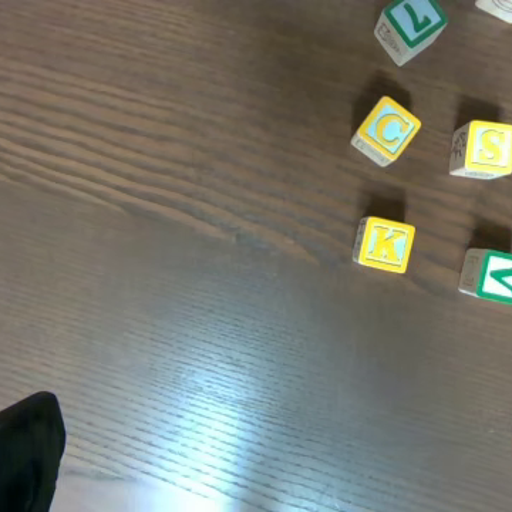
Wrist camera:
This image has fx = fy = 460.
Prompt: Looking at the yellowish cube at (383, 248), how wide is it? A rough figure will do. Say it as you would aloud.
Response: three centimetres

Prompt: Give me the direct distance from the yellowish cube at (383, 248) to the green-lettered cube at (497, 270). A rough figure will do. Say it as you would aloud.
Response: seven centimetres

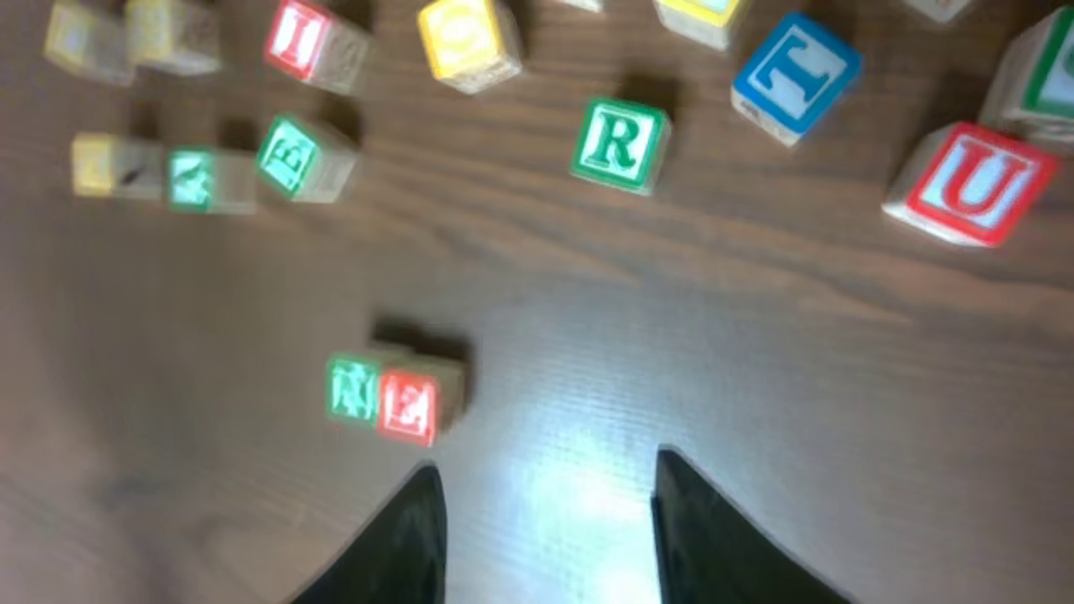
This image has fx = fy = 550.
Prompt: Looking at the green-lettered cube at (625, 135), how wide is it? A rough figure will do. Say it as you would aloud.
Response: three centimetres

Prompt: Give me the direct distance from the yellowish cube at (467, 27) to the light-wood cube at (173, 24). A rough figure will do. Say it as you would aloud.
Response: seventeen centimetres

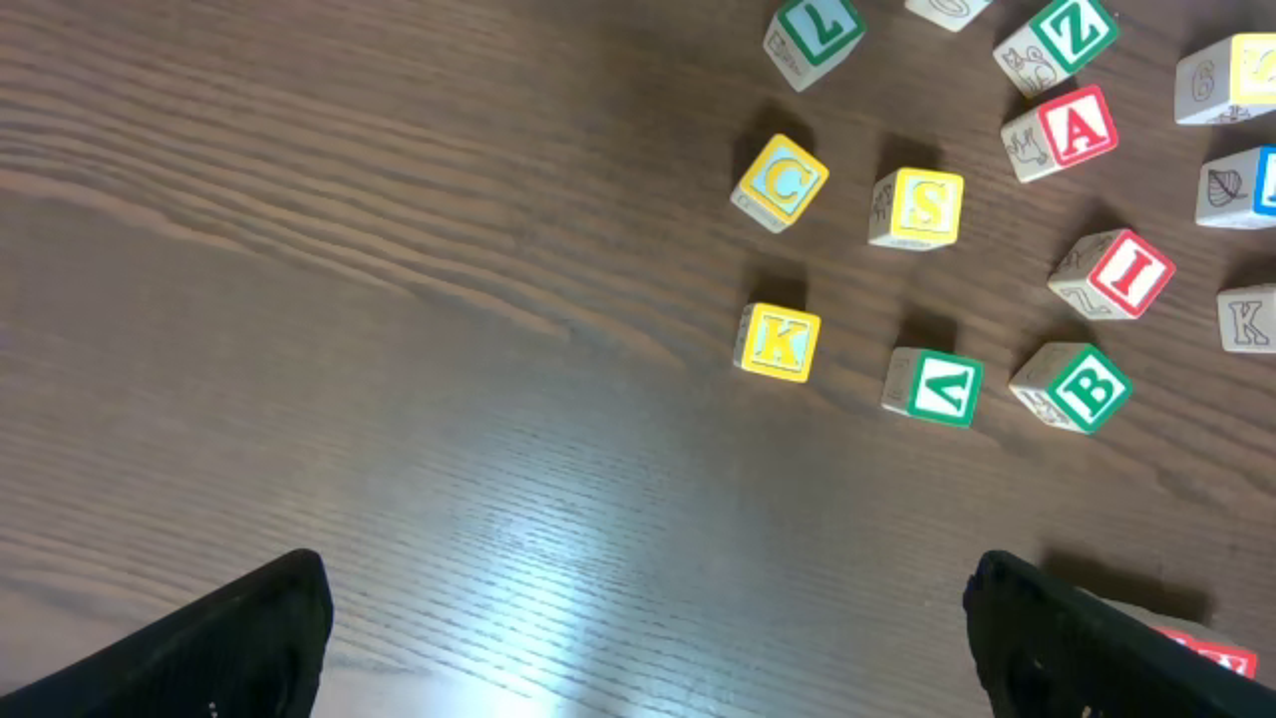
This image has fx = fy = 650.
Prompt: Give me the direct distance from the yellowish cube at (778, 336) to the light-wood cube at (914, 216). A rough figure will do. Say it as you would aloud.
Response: eight centimetres

